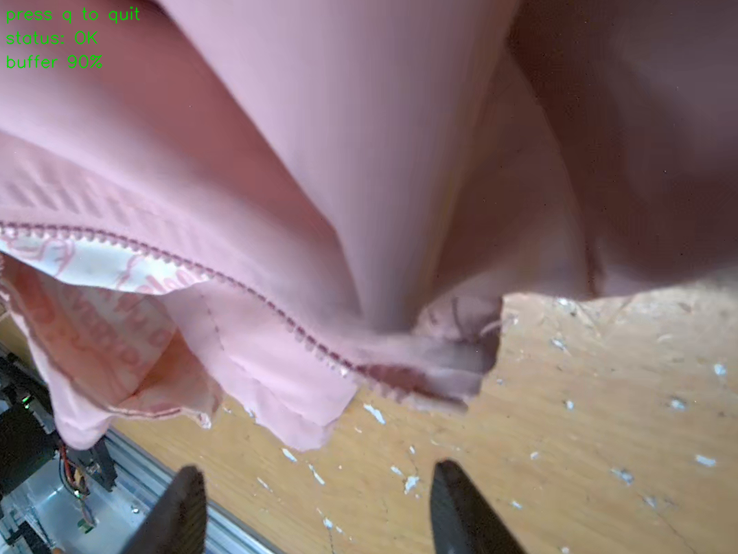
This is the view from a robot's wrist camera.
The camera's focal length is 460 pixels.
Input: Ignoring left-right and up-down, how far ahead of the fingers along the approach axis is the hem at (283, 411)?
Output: about 6.2 cm
